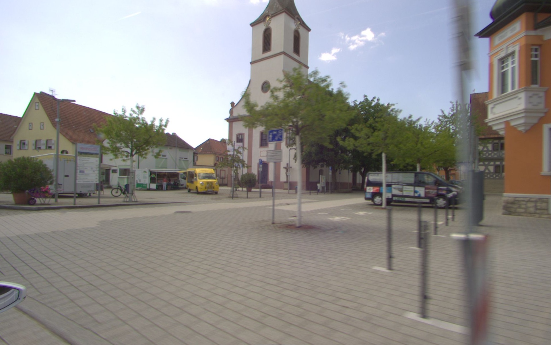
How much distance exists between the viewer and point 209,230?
27.6 ft

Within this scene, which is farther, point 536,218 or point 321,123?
point 536,218

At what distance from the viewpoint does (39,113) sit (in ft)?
131

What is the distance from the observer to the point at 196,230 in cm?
835

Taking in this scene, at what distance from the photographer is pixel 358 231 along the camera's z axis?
8478mm

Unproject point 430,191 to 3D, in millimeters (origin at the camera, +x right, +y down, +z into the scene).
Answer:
(8320, 681, 15176)

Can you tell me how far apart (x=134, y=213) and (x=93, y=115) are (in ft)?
148

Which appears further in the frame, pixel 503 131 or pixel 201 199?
pixel 201 199

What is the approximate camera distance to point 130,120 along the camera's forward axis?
575 inches

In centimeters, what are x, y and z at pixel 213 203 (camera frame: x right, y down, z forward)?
(-375, 153, 1703)

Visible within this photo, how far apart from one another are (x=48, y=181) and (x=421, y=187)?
734 inches

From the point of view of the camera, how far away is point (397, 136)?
15.3 meters

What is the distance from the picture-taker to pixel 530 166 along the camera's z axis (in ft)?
38.9

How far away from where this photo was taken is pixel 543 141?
11.6 metres

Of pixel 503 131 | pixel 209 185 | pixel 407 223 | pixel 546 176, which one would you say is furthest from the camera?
pixel 209 185

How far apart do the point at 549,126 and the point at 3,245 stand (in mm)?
18204

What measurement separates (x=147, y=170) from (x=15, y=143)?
2421cm

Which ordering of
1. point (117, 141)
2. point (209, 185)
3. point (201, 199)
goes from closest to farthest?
1. point (117, 141)
2. point (201, 199)
3. point (209, 185)

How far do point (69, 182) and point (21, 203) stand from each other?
641 centimetres

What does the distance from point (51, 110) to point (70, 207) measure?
37.3m

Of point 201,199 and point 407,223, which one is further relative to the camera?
point 201,199

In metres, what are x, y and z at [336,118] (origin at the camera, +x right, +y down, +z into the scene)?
(1.68, -1.56, 7.79)

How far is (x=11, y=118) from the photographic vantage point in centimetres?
4952
